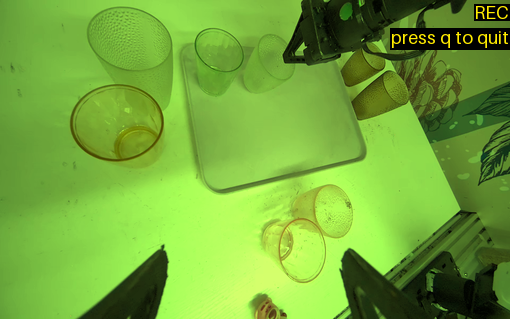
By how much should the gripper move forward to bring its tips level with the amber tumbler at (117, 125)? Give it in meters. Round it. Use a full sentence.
The axial distance from the jaws to the amber tumbler at (117, 125) is 0.18 m.
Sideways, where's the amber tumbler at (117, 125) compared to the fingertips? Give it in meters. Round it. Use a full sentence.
In the left-right direction, the amber tumbler at (117, 125) is displaced from the claw by 0.19 m to the left.
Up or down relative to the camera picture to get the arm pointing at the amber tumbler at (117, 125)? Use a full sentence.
In this camera frame, the fingers aim at the amber tumbler at (117, 125) once they move up.
